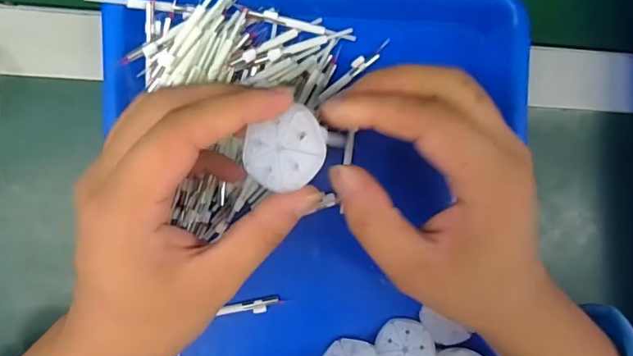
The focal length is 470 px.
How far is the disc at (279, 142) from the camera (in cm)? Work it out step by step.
Edges: (292, 104), (292, 192)
True span ≈ 3.8 cm
Apparent span = 192 - 104 = 88 px
Distance = focal length * true span / apparent span = 470 * 3.8 / 88 = 20.3 cm
